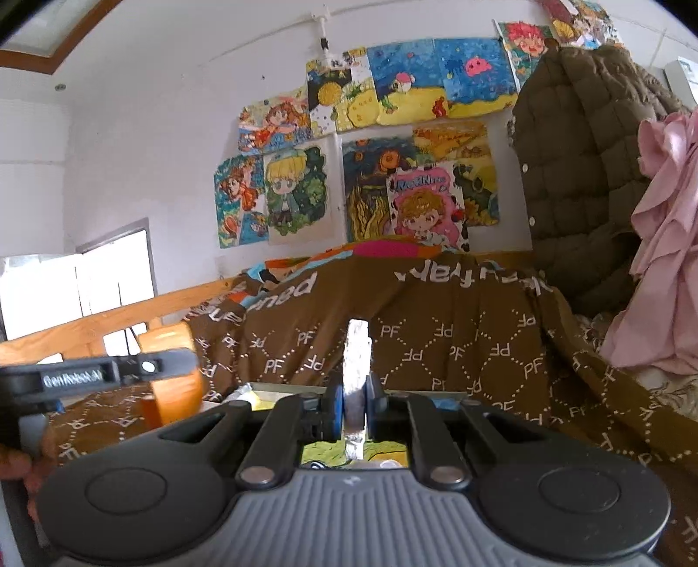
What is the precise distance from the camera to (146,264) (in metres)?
1.472

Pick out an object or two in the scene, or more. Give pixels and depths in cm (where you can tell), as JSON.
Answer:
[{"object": "postered wall", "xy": [174, 144], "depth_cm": 128.1}, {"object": "white-grey cloth strip", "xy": [357, 362]}]

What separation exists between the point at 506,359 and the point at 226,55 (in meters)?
1.667

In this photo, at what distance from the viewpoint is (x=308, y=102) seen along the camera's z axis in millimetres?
1077

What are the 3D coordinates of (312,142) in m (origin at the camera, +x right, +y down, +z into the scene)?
(-0.155, -0.605, 1.109)

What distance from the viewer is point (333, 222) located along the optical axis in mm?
1147

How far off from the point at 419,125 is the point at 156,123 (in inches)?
53.43

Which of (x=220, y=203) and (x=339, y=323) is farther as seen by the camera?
(x=220, y=203)

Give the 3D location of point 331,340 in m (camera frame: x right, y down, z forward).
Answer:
(-0.040, 0.068, 0.584)

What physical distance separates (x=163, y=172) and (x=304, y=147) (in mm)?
794

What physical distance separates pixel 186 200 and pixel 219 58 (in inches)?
29.32

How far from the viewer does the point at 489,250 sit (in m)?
1.016

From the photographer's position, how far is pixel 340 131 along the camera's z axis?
42.15 inches

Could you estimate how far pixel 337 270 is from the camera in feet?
2.385

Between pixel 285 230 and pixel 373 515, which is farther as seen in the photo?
pixel 285 230

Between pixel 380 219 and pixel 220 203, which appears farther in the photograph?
pixel 220 203

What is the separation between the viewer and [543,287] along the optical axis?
0.586 m

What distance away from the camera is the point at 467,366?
1.603ft
